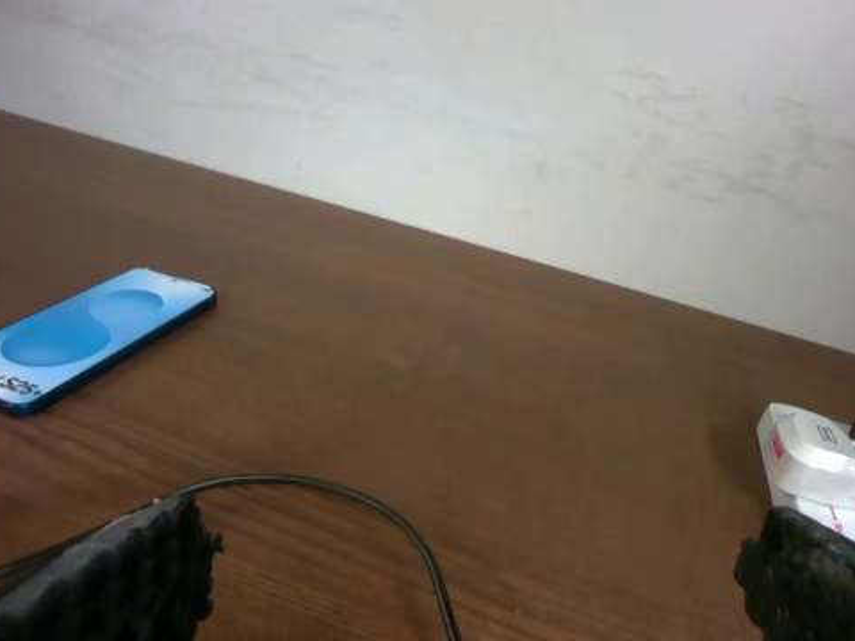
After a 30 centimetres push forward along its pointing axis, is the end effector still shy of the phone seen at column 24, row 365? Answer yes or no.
no

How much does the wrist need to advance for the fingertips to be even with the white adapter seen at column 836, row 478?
19.1 centimetres

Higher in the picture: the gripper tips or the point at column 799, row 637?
the gripper tips

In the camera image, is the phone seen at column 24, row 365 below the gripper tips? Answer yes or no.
no

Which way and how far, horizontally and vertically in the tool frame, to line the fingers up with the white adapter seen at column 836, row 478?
right: 20.0 centimetres, then down: 14.9 centimetres

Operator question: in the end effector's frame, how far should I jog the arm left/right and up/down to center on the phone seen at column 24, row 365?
left: 26.8 centimetres, then down: 9.1 centimetres

